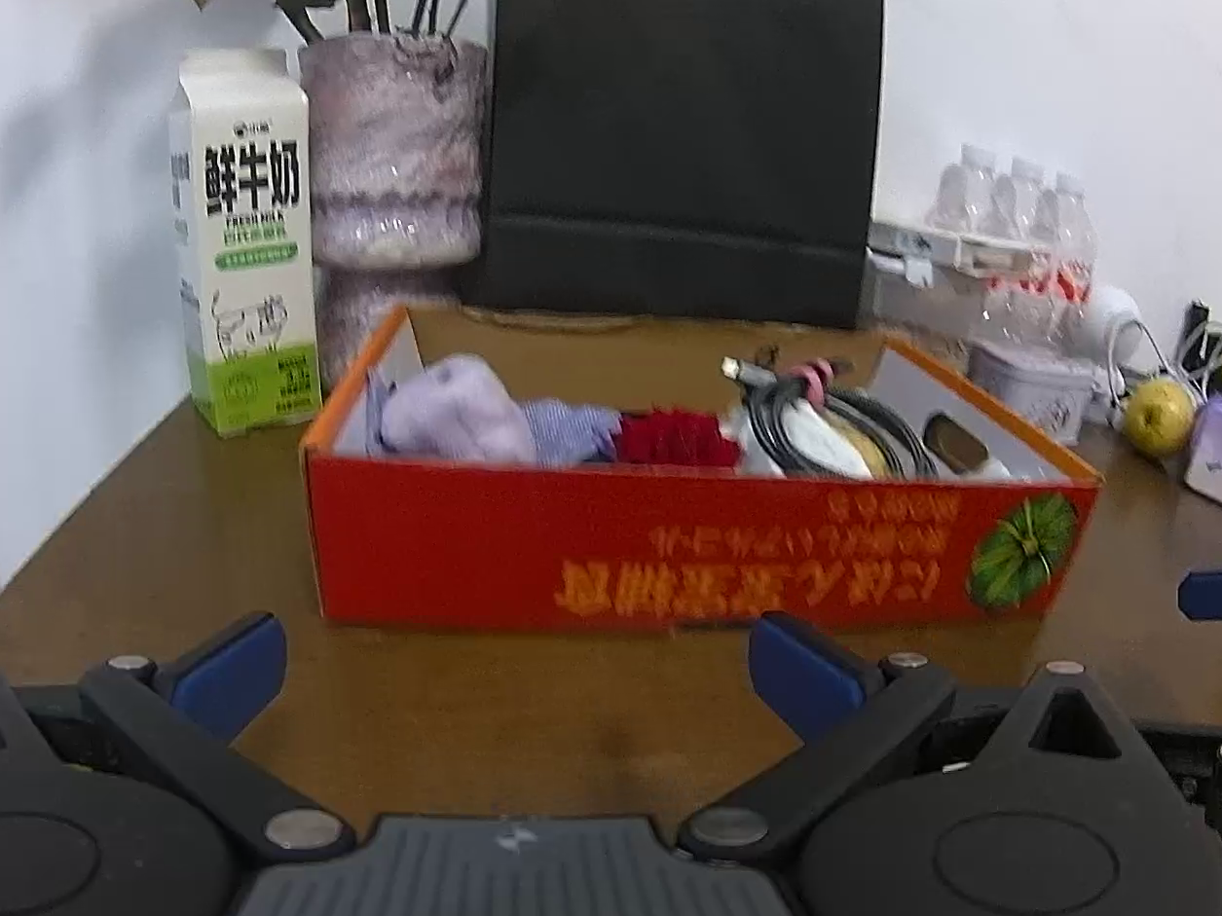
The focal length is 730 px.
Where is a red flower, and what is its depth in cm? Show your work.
Pixel: (672, 439)
Opposite edges: (614, 435), (732, 440)
Apparent size = √((732 - 614)² + (440 - 435)²) = 118 px
True size ≈ 5.1 cm
Distance = focal length · true size / apparent size = 730 · 5.1 / 118 = 31.6 cm
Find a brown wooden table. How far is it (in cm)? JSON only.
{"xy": [152, 529], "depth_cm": 31.4}
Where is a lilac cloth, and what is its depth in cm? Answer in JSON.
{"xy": [453, 413], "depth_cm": 26.3}
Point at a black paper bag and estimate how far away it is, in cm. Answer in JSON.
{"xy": [677, 130], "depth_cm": 41.6}
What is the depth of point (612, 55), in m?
0.40
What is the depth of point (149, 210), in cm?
52.3
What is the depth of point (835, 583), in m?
0.25
